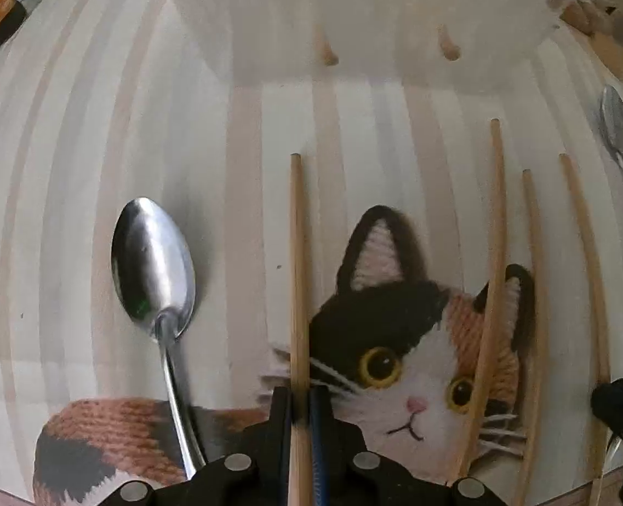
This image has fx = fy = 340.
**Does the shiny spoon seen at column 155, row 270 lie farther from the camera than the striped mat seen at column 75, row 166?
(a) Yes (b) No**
b

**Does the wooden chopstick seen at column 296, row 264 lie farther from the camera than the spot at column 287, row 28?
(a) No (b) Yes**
a

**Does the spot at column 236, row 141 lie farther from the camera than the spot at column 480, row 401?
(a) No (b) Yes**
b

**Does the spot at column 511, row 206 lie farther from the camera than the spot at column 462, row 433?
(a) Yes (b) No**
a

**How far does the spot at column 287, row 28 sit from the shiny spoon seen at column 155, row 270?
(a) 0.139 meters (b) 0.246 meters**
a

